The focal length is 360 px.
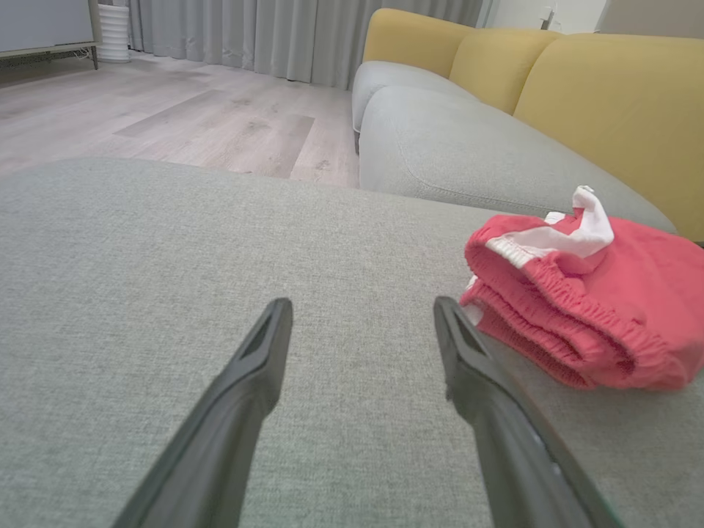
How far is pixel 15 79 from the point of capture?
1815mm

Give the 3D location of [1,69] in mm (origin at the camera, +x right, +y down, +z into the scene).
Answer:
(-1950, -1086, 1964)

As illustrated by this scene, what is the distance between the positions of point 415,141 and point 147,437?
0.704 metres

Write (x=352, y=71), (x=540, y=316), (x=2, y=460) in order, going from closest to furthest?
(x=2, y=460)
(x=540, y=316)
(x=352, y=71)

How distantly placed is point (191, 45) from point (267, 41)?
0.658m

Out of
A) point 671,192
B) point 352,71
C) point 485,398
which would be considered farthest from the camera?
point 352,71

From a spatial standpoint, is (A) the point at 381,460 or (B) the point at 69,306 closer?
(A) the point at 381,460

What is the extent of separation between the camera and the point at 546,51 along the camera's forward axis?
133.4 centimetres

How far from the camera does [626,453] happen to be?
15.8 centimetres

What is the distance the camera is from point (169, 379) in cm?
15.6

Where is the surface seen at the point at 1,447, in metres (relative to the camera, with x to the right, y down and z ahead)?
(-0.128, 0.067, 0.124)

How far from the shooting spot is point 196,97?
2.112m

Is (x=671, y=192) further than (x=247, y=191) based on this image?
Yes

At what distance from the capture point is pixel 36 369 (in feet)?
0.497

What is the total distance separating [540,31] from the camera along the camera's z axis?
150.1 cm

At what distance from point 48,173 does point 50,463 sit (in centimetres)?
30.4

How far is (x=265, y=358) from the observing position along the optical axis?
81mm

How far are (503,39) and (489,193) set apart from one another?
5.075 feet

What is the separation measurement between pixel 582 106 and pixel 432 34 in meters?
1.654

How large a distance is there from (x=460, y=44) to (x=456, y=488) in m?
2.755

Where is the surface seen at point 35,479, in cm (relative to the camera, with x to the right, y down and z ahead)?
(-11.0, 7.5, 11.8)

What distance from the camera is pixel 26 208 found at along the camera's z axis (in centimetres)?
26.2

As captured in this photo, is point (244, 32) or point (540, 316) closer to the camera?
point (540, 316)
